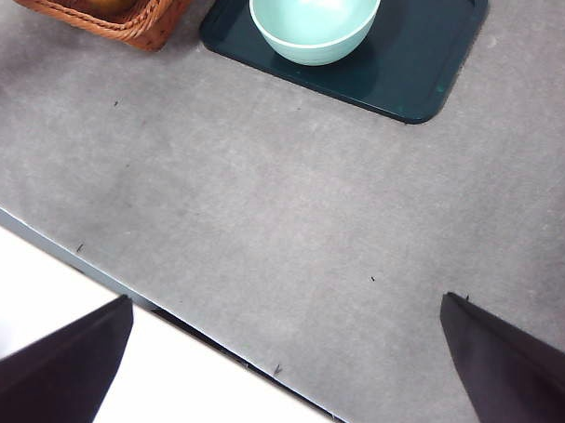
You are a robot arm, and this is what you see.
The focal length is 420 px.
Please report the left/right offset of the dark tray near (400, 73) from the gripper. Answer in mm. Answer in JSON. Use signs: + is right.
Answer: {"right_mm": 110}
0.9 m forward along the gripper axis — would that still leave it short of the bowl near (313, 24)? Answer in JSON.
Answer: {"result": false}
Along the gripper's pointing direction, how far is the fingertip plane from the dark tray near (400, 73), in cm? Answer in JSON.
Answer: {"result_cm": 32.1}
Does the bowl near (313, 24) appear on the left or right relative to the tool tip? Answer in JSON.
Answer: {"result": "right"}
